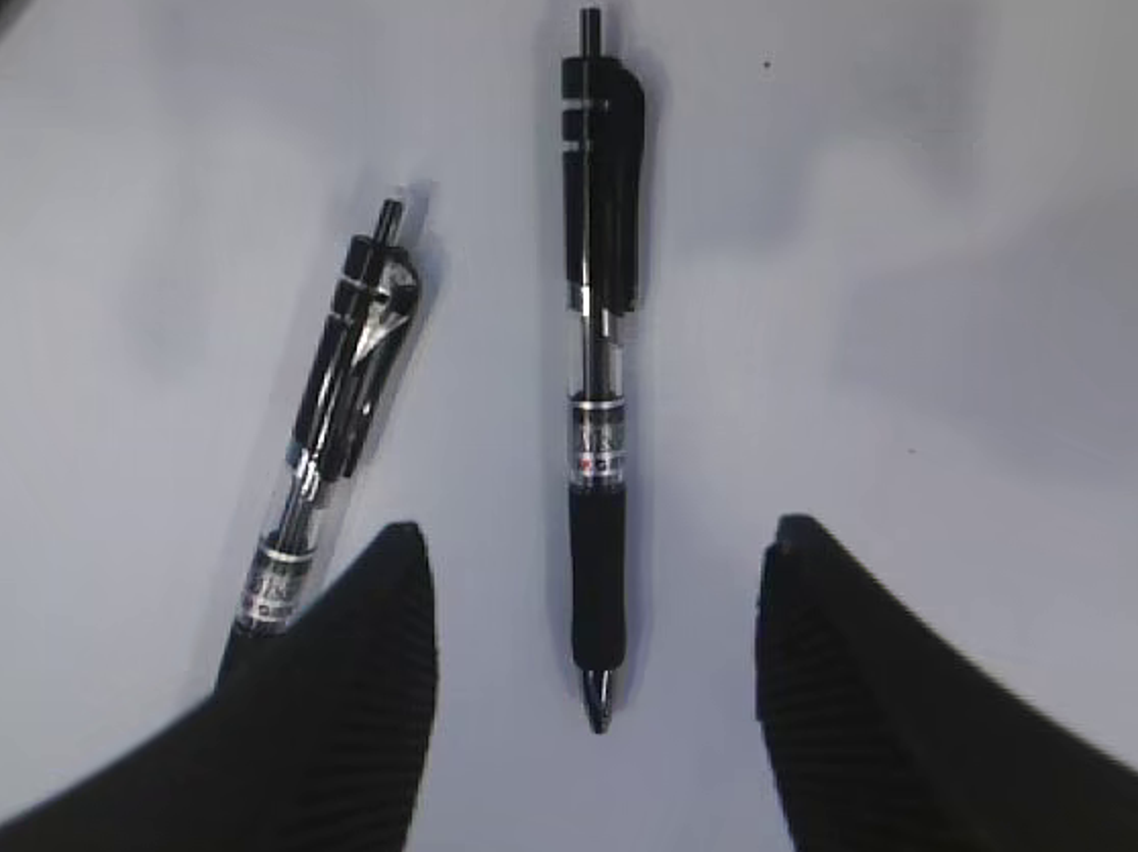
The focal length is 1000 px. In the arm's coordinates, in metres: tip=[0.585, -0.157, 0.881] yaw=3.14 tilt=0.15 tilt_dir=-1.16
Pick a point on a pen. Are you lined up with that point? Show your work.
Pen: pixel (602, 92)
Going straight down, the gripper lands at: (606, 352)
Error right in the picture: about 0.000 m
Error up in the picture: about 0.050 m
Picture right, in the arm's axes = (cos(yaw), sin(yaw)) = (cos(3.14), sin(3.14)) = (-1.000, 0.002)
Picture up, in the arm's axes = (-sin(yaw), cos(yaw)) = (-0.002, -1.000)
Move = error right * picture right + error up * picture up = 0.000 * (-1.000, 0.002) + 0.050 * (-0.002, -1.000) = (0.000, -0.050) m
Target = tip + move = (0.585, -0.157) + (0.000, -0.050) = (0.585, -0.207) m
Distance to move = sqrt(0.000^2 + (-0.050)^2) = 0.050 m
Lined up (within 0.02 m)? 0.050 >= 0.02, so no
